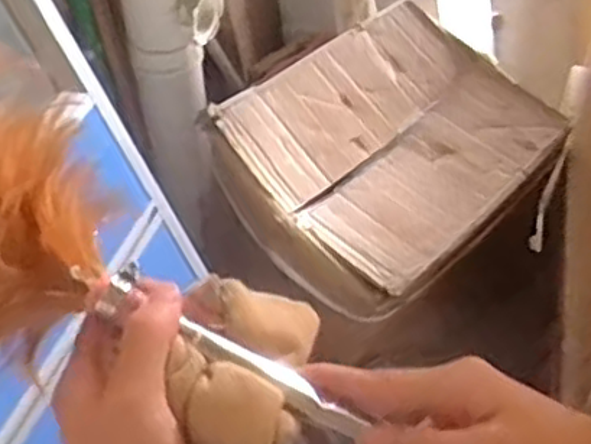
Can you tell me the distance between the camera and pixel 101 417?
1.141 feet

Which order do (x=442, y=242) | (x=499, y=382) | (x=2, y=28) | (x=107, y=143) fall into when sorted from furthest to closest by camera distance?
(x=442, y=242) > (x=107, y=143) > (x=2, y=28) > (x=499, y=382)

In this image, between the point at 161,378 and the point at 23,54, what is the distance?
539 millimetres

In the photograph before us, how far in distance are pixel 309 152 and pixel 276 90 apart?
0.387ft

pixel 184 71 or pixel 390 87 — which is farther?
pixel 390 87

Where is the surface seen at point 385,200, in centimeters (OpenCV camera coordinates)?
(14.7, -3.6, 135.4)

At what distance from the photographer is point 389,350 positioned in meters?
1.655

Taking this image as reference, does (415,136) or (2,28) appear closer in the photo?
(2,28)

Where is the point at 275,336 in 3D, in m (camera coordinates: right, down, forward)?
(-0.008, 0.051, 0.390)

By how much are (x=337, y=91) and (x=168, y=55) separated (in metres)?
0.299

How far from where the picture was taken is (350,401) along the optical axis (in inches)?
14.47

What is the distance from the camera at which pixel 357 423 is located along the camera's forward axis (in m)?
0.357

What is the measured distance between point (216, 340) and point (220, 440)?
1.65 inches

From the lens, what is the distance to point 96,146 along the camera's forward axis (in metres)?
0.888

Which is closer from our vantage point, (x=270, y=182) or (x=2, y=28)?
(x=2, y=28)

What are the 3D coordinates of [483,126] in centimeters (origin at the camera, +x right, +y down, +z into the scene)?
(33.2, -16.8, 144.2)

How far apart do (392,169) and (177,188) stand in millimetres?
416

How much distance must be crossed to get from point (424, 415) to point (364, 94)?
1.131 meters

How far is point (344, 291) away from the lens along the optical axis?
1.272 meters

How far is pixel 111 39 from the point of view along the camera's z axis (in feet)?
4.614

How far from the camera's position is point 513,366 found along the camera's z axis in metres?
1.535

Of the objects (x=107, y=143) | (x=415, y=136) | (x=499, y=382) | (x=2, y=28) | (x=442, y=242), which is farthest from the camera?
(x=415, y=136)

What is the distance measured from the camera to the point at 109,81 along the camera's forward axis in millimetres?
1458
